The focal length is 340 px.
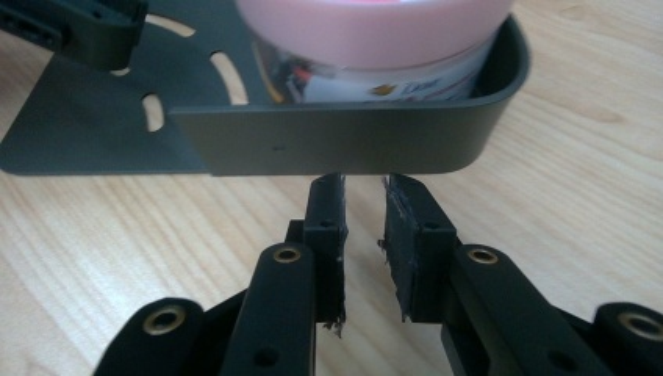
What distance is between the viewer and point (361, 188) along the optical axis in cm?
13.9

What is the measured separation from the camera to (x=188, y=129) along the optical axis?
115 mm

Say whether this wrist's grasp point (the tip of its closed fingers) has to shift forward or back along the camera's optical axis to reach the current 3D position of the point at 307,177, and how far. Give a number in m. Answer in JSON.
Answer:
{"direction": "forward", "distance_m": 0.030}

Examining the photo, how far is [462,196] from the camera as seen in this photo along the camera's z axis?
135 millimetres

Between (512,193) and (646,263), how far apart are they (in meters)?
0.049

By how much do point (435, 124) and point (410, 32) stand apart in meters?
0.034

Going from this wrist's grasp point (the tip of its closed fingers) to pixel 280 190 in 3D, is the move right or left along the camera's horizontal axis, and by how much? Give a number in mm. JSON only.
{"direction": "left", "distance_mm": 30}

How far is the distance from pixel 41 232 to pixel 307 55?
12.9 centimetres

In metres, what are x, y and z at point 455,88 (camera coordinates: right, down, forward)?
(0.042, -0.033, 0.114)

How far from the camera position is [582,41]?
0.567ft

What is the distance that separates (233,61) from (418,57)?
115 mm

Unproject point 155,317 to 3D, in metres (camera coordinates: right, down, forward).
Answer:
(-0.030, 0.022, 0.058)

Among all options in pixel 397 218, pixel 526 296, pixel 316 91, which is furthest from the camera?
pixel 316 91

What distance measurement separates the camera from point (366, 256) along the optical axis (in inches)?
4.95

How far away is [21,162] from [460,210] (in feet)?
0.629

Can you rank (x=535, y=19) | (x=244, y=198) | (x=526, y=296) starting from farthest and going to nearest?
(x=535, y=19), (x=244, y=198), (x=526, y=296)

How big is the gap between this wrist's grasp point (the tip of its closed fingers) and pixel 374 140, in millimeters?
25

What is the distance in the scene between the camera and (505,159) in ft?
0.467

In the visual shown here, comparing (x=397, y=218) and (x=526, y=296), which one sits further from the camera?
(x=397, y=218)

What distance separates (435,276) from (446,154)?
6.4 centimetres

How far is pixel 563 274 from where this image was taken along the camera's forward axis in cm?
11.9

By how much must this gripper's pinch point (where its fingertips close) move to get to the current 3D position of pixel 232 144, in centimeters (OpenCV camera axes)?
(-4.5, -2.2, 1.1)

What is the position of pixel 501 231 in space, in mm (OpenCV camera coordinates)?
(64, 16, 128)

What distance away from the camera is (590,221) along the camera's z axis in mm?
128

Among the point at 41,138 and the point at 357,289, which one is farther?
the point at 41,138

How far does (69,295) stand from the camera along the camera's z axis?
12.4 cm

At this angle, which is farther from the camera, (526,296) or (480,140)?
(480,140)
